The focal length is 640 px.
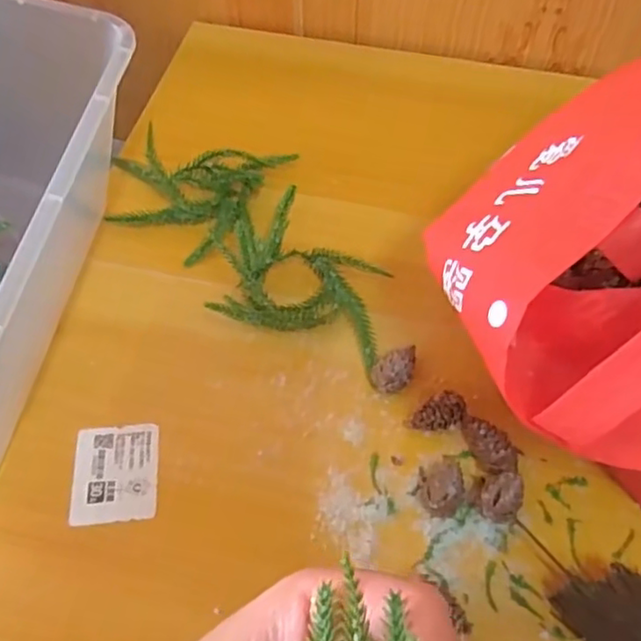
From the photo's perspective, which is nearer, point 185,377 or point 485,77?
point 185,377

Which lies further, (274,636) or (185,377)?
(185,377)

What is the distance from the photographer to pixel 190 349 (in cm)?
42.5

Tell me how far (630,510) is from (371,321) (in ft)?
0.63

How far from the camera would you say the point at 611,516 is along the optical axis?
1.206 ft

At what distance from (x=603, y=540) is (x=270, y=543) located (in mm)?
188

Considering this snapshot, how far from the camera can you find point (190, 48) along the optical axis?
59.5 cm

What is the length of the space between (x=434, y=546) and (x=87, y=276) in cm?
29.4

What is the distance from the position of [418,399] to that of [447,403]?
29 millimetres

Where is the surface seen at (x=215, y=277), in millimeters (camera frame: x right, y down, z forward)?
(-75, -31, 458)

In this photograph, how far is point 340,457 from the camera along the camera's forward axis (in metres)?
0.39

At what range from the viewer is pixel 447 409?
15.07 inches

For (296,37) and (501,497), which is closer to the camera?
(501,497)

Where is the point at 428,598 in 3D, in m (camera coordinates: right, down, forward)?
(0.030, 0.077, 0.178)

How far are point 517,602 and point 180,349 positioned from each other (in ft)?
0.82

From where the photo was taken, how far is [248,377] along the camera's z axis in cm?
41.4

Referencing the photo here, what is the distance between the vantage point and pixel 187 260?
0.46 metres

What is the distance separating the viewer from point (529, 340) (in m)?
0.32

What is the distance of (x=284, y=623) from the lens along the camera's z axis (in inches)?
7.37

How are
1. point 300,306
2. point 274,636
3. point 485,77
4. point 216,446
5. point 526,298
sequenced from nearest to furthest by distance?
point 274,636
point 526,298
point 216,446
point 300,306
point 485,77

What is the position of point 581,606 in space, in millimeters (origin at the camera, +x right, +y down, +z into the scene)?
(134, 147, 330)

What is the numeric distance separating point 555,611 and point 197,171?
38.4 centimetres

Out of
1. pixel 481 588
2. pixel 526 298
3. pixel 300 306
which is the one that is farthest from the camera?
pixel 300 306
